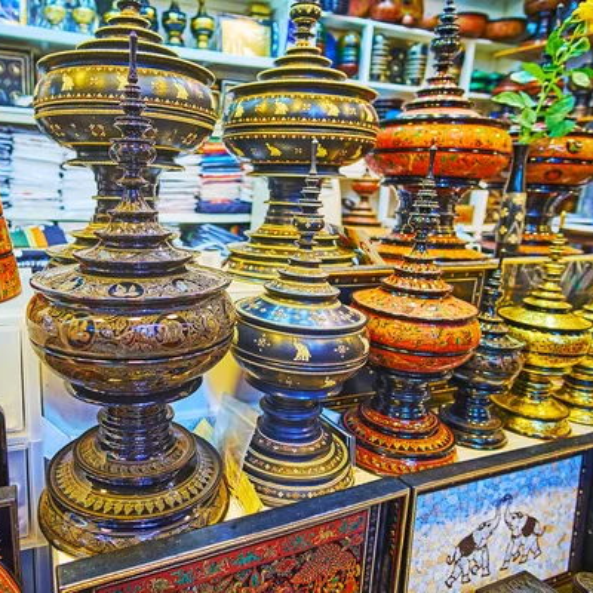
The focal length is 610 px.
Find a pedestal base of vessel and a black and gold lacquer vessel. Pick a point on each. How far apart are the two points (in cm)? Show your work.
Pedestal base of vessel: pixel (131, 481), depth: about 67.5 cm
Black and gold lacquer vessel: pixel (129, 369), depth: about 58.9 cm
Gap across the image: about 13.3 cm
Depth gap = 67.5 - 58.9 = 8.6 cm
Straight-line distance = sqrt(gap across the image^2 + depth gap^2) = sqrt(13.3^2 + 8.6^2) = 15.8 cm
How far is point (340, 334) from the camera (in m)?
0.693
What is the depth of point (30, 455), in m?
0.773
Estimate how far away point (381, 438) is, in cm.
83.3
